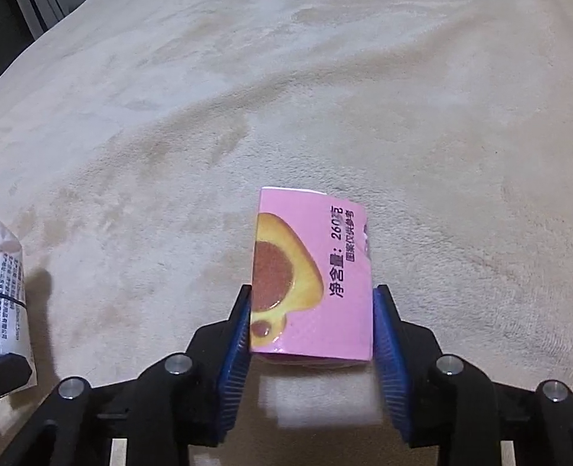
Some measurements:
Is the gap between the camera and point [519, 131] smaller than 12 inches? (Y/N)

Y.

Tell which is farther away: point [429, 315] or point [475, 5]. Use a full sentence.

Comparing point [429, 315] with point [475, 5], the object at greater depth is point [475, 5].

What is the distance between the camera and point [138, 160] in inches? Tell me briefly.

The image puts point [138, 160] at a depth of 7.5 inches.

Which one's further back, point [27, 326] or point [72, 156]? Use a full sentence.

Of the two, point [27, 326] and point [72, 156], the farther is point [72, 156].

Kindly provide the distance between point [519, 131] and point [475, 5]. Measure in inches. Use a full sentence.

Measured point to point, point [519, 131] and point [475, 5] are 6.3 inches apart.

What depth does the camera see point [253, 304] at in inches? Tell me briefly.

The scene depth at point [253, 304] is 4.3 inches.

